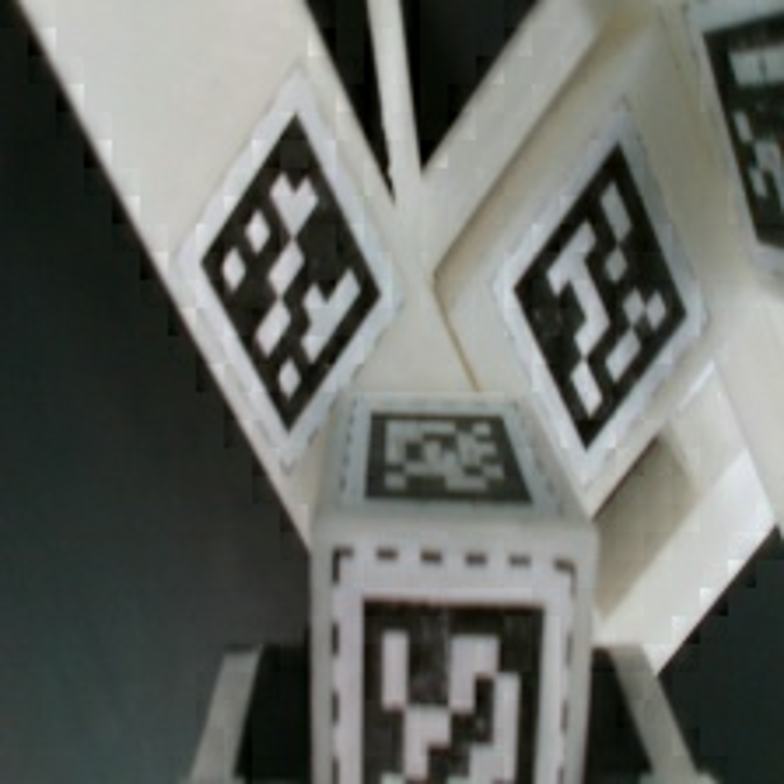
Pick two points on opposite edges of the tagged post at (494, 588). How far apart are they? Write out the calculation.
Real size ≈ 2.9 cm
Opposite edges: (313, 588), (593, 588)
Size in pixels = 593 - 313 = 280 px
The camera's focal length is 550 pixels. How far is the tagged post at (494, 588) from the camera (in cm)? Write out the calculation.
Depth = focal length × real size / size in pixels = 550 × 2.9 / 280 = 5.7 cm
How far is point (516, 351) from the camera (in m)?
0.091
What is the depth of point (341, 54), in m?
0.173
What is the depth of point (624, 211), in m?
0.088
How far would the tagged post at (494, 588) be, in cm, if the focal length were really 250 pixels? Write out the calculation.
Depth = focal length × real size / size in pixels = 250 × 2.9 / 280 = 2.6 cm
